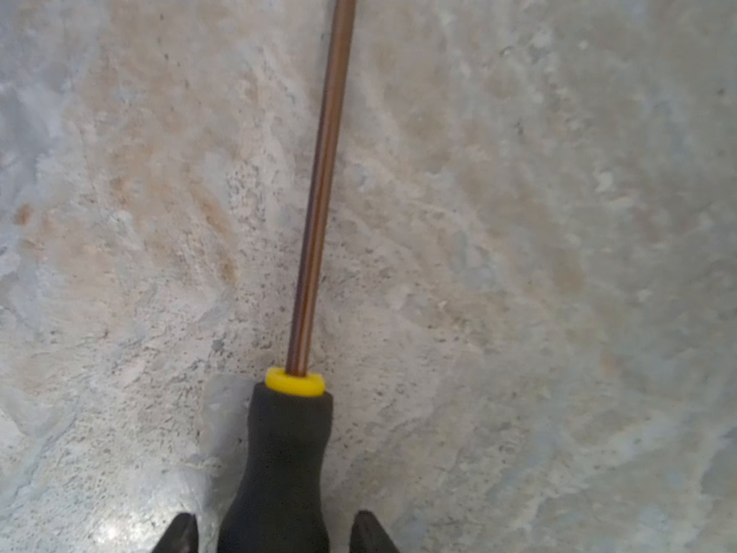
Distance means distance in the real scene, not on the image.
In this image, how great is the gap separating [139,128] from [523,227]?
3.70 inches

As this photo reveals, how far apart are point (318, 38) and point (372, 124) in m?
0.02

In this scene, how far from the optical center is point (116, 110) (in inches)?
3.49

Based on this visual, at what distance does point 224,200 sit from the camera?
0.09 m

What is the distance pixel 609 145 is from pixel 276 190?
0.08 m

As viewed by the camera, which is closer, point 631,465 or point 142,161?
point 142,161

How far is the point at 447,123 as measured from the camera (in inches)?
3.97

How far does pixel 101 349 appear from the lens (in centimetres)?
9.0

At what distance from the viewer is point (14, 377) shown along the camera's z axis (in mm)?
87

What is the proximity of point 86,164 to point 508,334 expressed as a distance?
4.30 inches

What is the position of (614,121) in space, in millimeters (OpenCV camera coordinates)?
(53, -32, 106)

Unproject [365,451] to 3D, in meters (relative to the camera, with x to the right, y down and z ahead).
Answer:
(-0.001, 0.040, 0.101)

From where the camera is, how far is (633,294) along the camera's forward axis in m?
0.11

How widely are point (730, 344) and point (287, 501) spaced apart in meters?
0.10

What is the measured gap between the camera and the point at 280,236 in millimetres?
96

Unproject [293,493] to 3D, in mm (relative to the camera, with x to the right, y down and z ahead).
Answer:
(-16, 42, 82)

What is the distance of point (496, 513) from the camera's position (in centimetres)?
10.6

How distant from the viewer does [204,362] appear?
0.09 m

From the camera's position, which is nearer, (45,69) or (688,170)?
(45,69)

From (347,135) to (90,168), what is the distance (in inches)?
2.51
